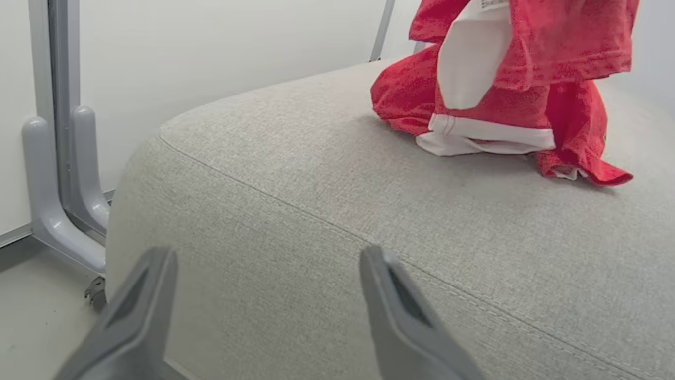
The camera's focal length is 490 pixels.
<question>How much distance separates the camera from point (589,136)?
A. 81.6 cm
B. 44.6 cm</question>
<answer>B</answer>
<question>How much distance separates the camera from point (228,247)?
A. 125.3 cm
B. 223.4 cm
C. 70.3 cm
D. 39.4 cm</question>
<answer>D</answer>
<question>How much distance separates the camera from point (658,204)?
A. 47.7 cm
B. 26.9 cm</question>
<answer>A</answer>
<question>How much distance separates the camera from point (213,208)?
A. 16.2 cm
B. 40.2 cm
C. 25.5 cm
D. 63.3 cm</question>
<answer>B</answer>
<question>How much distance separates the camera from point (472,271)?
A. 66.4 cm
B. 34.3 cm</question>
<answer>B</answer>
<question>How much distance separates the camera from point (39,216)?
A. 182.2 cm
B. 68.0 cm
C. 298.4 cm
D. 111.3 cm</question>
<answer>B</answer>
